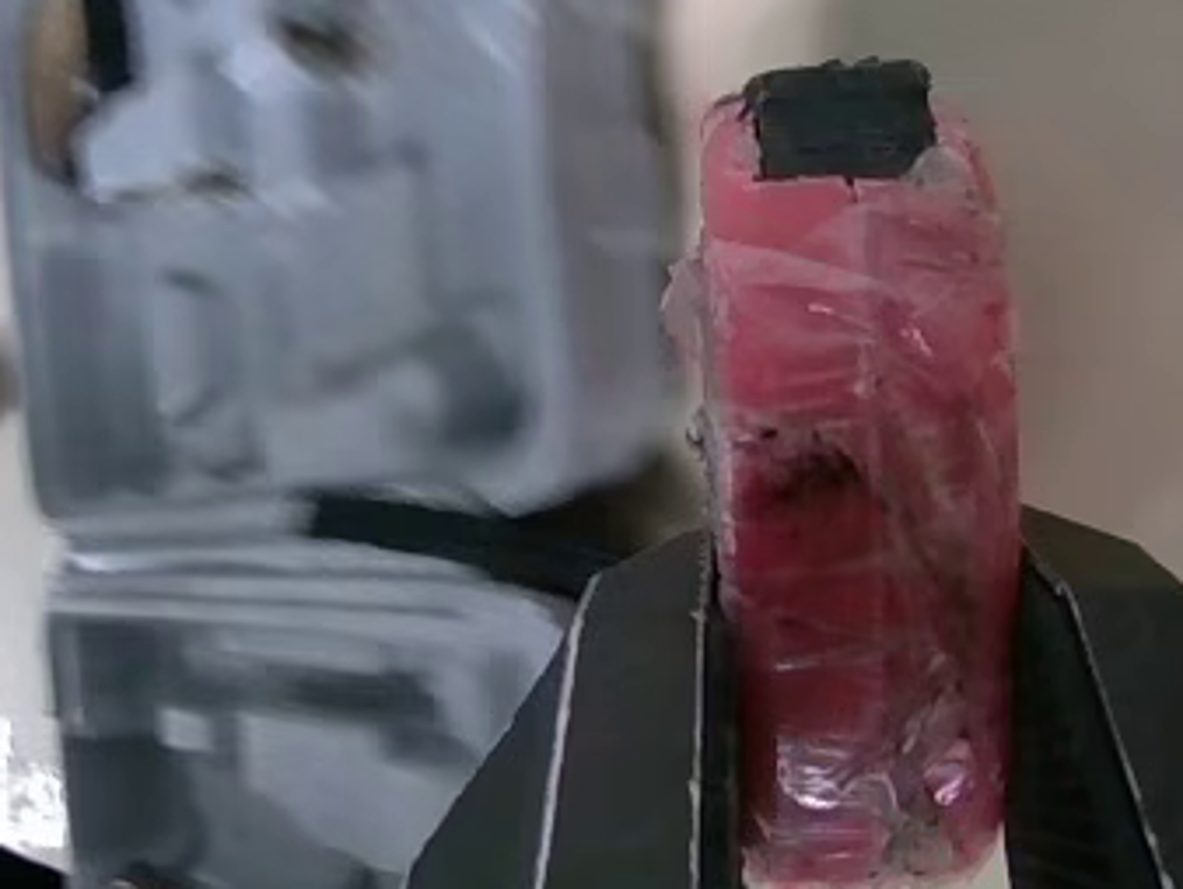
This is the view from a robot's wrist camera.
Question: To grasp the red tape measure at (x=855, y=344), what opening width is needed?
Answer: 1.8 cm wide.

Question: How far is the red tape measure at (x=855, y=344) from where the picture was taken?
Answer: 7.7 cm from the camera.

